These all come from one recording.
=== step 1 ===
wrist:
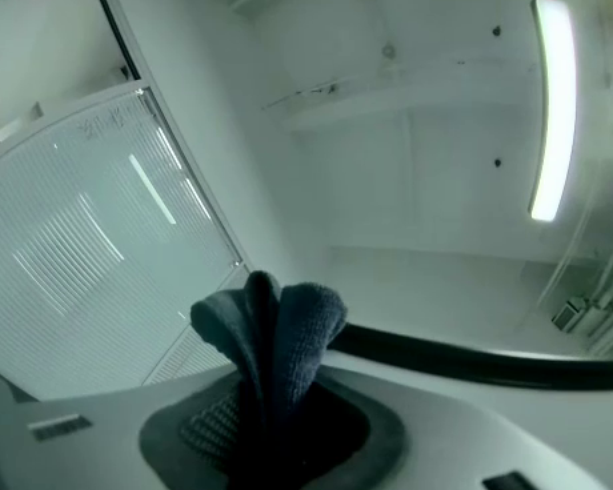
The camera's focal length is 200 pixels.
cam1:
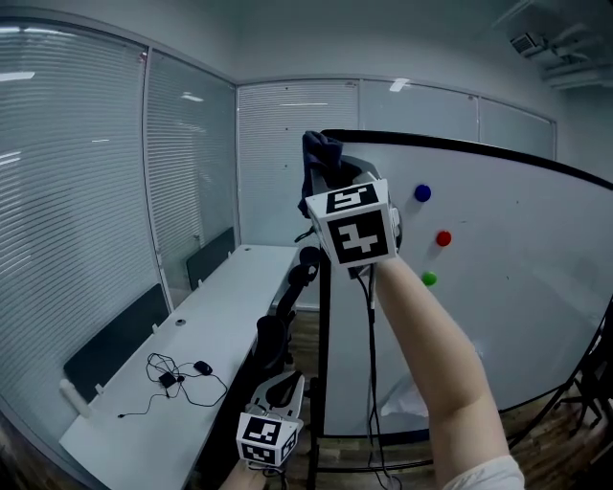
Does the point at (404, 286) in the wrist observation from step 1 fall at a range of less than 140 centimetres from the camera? No.
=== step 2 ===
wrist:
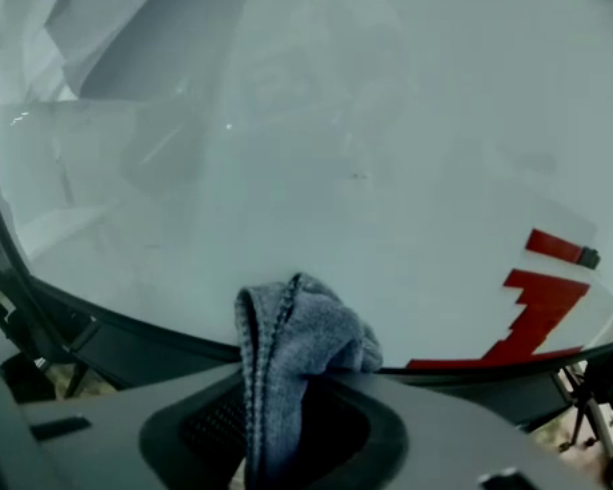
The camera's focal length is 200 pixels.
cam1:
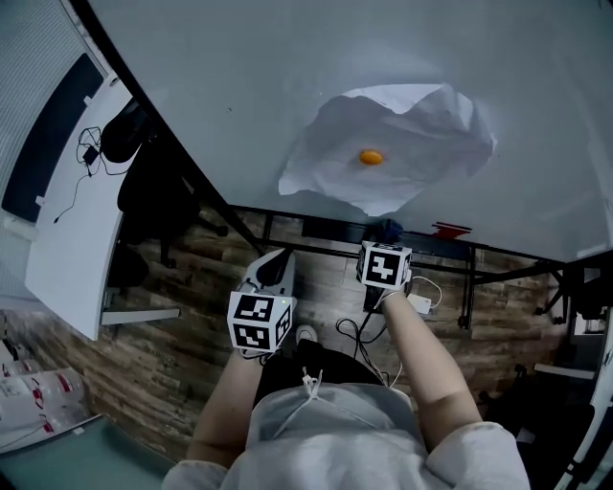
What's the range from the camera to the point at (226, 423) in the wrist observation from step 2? Approximately 6 centimetres.
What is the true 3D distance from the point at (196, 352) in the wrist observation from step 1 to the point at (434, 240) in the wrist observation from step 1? Approximately 255 centimetres.
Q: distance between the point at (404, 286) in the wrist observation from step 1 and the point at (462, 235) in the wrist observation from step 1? Approximately 87 centimetres.
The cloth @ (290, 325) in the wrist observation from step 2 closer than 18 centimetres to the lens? Yes.
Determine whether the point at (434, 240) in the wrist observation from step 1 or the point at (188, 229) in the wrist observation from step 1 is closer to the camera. The point at (188, 229) in the wrist observation from step 1.
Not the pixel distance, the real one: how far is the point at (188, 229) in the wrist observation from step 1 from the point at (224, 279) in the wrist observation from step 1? Approximately 43 centimetres.
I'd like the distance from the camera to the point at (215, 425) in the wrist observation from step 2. Approximately 6 centimetres.
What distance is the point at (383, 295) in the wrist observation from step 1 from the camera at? Approximately 222 centimetres.
